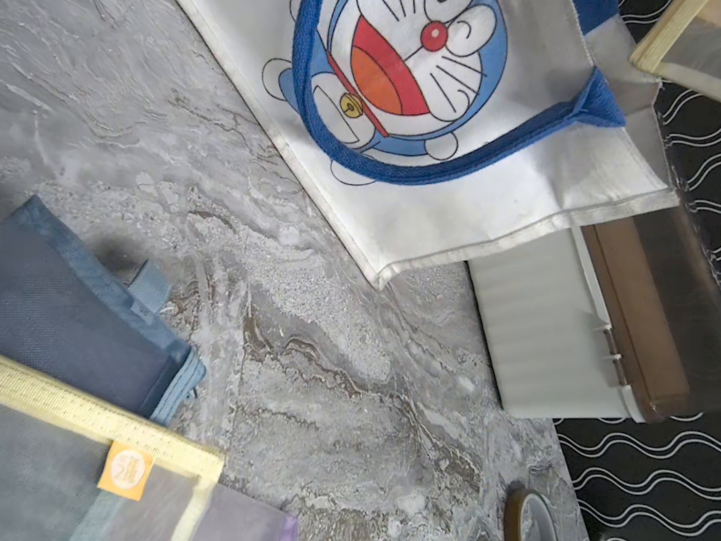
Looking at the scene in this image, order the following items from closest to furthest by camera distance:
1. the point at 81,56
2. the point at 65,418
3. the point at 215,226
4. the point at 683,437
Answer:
the point at 65,418, the point at 81,56, the point at 215,226, the point at 683,437

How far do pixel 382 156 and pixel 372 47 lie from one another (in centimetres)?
6.8

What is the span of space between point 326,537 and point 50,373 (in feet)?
0.705

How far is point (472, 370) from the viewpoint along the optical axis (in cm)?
52.2

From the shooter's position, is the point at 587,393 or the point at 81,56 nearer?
the point at 81,56

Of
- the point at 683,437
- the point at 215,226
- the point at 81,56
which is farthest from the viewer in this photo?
the point at 683,437

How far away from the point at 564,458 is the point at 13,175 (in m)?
0.699

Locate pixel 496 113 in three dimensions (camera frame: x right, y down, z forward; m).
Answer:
(0.083, -0.093, 0.297)

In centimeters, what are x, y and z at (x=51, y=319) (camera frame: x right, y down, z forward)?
(-15.0, 2.2, 20.8)

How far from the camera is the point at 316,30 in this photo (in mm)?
269

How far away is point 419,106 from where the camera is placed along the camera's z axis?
304 mm

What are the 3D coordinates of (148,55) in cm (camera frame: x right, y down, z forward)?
(-13.4, -12.7, 26.7)

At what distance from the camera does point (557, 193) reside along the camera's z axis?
1.031 feet

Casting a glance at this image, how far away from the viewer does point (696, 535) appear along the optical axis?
1.979 ft

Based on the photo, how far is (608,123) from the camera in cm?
27.1

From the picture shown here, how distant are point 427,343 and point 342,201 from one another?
0.556 ft

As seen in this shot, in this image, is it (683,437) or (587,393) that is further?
(683,437)

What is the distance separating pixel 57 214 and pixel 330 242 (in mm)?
205

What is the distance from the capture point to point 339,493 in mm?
348

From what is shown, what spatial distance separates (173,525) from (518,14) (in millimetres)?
321

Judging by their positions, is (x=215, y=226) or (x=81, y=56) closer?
(x=81, y=56)

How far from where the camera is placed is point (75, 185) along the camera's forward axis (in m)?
0.226

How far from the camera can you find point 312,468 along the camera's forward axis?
334 mm
